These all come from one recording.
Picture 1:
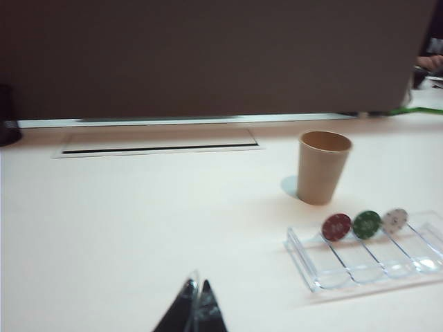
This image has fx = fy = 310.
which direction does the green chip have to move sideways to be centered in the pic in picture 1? left
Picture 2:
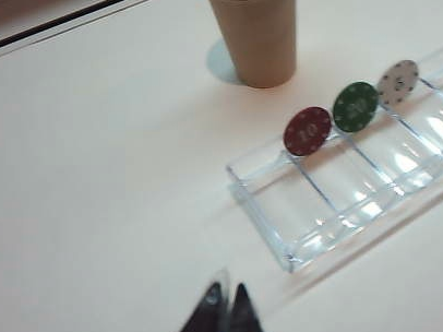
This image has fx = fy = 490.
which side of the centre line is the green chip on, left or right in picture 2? right
